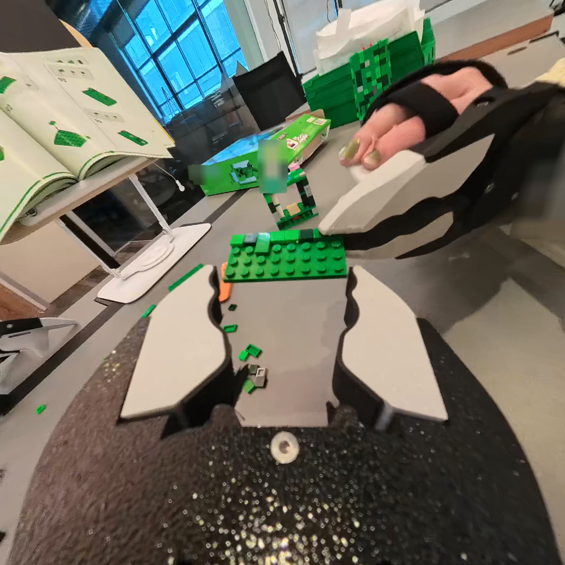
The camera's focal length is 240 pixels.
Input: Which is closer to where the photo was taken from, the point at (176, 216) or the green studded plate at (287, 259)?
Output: the green studded plate at (287, 259)
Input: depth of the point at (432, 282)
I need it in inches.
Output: around 7.8 inches
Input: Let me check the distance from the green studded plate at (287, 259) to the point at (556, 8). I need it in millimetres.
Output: around 3161 millimetres
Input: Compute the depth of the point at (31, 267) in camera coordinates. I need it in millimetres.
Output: around 2753 millimetres
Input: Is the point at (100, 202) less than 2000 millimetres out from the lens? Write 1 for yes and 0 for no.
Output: 0
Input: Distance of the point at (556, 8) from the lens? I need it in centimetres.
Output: around 168.6 centimetres
